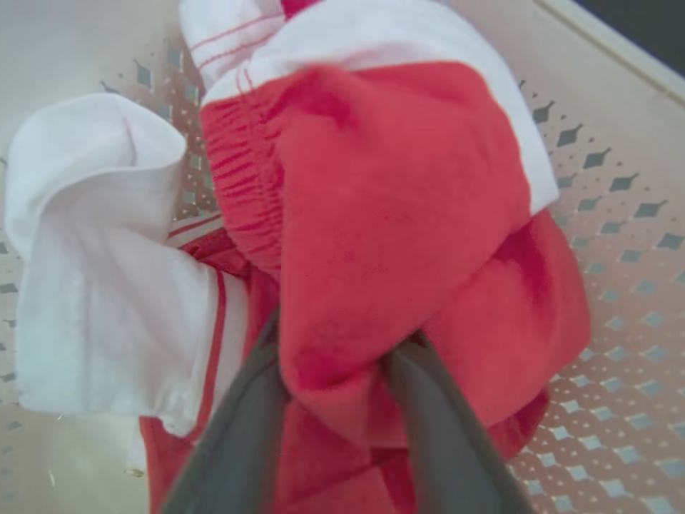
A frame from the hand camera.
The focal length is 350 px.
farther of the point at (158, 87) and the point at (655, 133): the point at (158, 87)
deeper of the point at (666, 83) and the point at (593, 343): the point at (593, 343)
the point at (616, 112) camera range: 102 mm
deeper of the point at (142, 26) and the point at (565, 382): the point at (565, 382)
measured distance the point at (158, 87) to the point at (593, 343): 192 mm
